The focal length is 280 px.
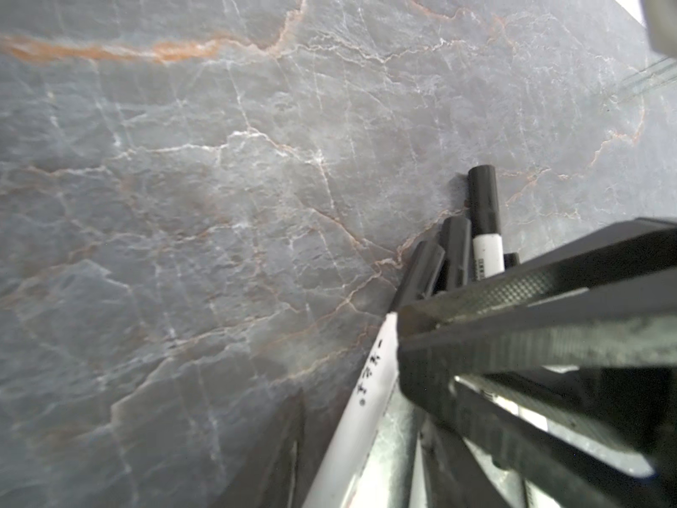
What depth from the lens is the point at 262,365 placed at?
0.10m

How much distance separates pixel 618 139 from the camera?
0.826 ft

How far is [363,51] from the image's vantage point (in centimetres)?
13.1

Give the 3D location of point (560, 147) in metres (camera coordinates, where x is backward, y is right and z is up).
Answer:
(-0.201, 0.165, 0.074)

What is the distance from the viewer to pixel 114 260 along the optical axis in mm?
85

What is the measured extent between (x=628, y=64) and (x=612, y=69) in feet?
0.16

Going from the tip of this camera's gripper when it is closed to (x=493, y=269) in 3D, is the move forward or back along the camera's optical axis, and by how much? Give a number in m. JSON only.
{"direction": "forward", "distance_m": 0.043}

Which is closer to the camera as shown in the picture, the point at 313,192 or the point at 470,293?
the point at 470,293

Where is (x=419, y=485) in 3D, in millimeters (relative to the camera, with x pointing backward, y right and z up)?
(-109, 31, -82)

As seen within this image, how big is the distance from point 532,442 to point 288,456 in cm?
6.4

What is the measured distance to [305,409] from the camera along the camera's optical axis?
0.10m

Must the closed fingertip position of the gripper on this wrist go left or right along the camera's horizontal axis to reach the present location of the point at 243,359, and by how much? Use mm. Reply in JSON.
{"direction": "left", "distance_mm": 36}

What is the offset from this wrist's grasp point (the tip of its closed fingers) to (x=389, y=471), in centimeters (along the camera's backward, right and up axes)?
(-2.0, 1.6, -3.2)

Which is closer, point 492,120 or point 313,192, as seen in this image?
point 313,192

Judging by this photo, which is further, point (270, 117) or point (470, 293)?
point (270, 117)

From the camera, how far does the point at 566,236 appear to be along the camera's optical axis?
19.2 cm

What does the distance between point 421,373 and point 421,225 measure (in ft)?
0.25

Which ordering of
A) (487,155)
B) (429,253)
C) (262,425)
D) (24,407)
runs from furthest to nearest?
1. (487,155)
2. (429,253)
3. (262,425)
4. (24,407)

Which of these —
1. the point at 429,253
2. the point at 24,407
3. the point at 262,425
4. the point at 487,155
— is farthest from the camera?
the point at 487,155

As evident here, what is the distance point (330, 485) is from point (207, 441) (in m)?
0.04

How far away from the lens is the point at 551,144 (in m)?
0.20

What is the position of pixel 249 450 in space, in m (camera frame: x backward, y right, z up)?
(-0.094, -0.028, -0.058)

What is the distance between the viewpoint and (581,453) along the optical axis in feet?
0.21

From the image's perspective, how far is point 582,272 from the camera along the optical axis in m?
0.08

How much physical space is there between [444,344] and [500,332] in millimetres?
13

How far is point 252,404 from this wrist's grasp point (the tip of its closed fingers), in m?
0.03
